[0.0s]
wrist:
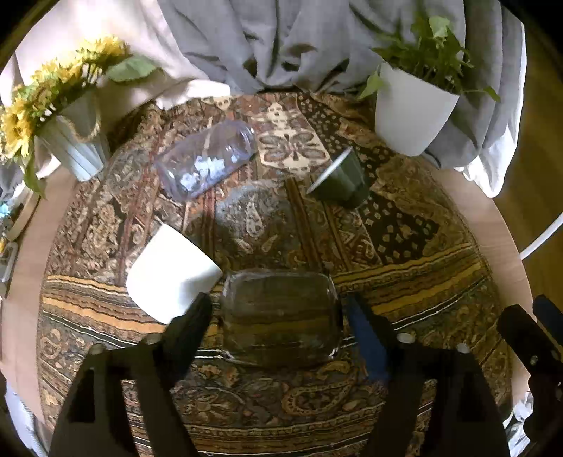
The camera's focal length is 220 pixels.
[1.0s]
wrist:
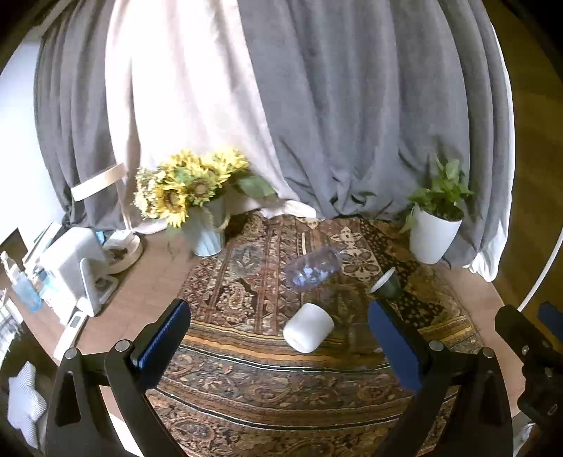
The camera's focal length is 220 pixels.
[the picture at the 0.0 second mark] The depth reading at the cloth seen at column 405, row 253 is twenty-two centimetres.
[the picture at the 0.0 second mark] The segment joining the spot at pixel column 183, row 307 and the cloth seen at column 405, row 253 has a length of twenty-three centimetres.
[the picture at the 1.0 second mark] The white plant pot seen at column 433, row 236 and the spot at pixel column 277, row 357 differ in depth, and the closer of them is the spot at pixel column 277, row 357.
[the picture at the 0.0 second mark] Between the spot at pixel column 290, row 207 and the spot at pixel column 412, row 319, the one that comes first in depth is the spot at pixel column 412, row 319.
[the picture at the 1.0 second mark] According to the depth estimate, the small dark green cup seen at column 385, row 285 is thirty-eight centimetres from the camera.
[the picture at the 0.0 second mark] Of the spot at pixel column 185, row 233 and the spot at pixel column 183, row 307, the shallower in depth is the spot at pixel column 183, row 307.
